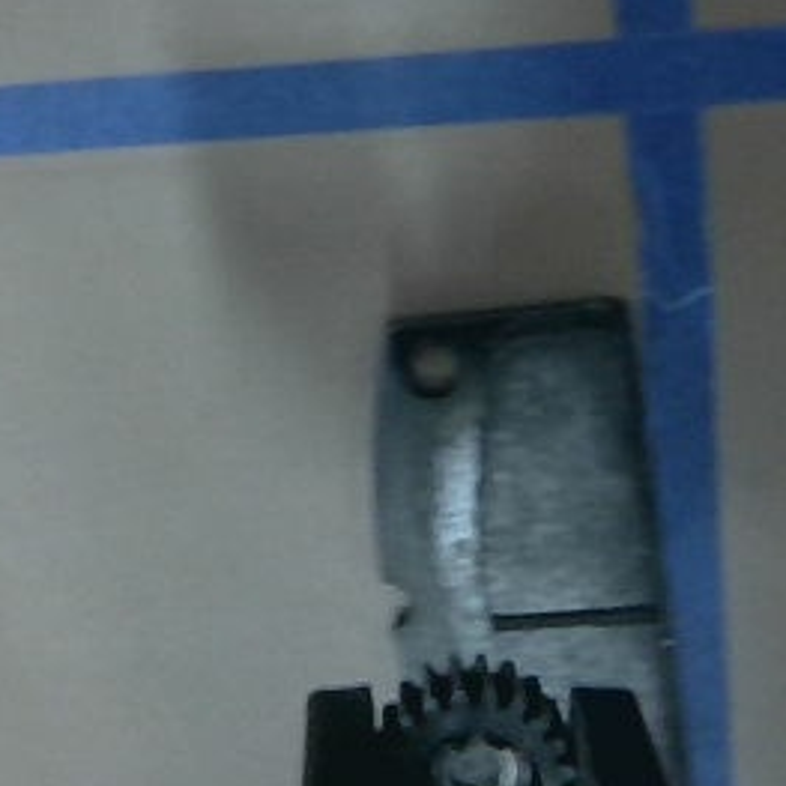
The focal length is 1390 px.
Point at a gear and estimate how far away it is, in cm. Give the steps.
Pixel: (479, 763)
Edges: (387, 768), (572, 768)
Span in pixels = 572 − 387 = 185 px
Physical span ≈ 1.9 cm
Distance = focal length × physical span / span in pixels = 1390 × 1.9 / 185 = 14.3 cm
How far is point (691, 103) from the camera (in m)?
0.18
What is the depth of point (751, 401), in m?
0.20
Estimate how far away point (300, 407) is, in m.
0.20
